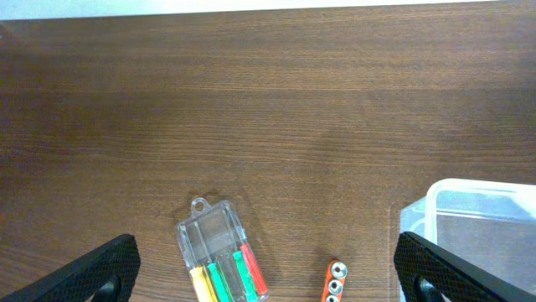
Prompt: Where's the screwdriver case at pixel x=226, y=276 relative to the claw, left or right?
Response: left

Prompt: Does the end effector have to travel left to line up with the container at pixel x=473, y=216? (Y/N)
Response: N

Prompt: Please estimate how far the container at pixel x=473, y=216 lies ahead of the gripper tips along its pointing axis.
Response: 16.2 cm

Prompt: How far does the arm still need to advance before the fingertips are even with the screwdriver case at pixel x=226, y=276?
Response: 13.6 cm

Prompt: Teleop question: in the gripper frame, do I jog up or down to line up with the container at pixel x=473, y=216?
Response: down

